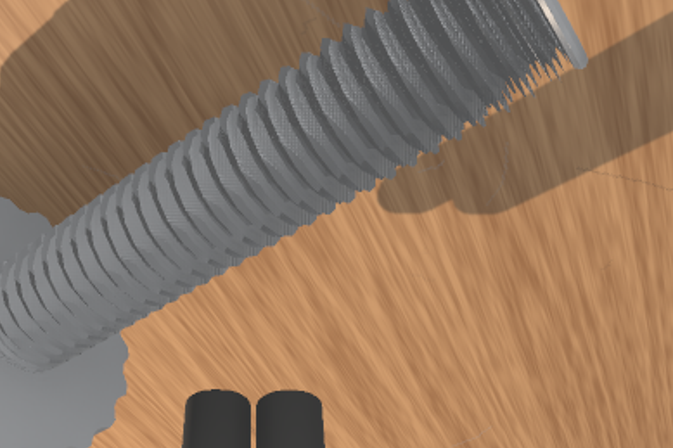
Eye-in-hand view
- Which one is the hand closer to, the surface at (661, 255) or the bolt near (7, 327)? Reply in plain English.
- I'd say the bolt near (7, 327).
